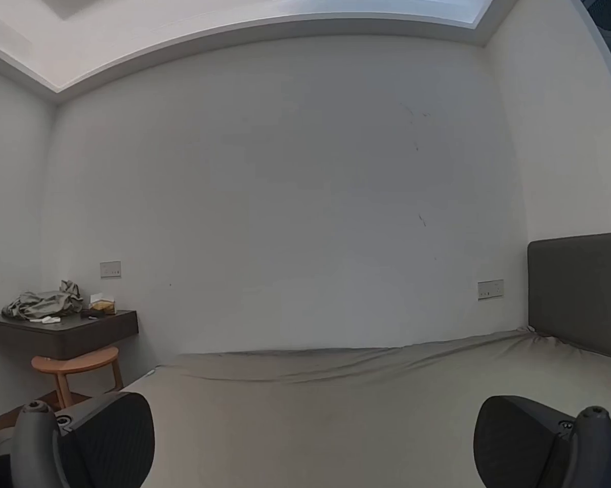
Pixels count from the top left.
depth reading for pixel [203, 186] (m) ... 1.5
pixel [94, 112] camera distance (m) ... 1.6
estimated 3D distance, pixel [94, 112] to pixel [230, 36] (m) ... 1.1
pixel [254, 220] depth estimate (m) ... 1.5
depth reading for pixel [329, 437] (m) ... 0.7
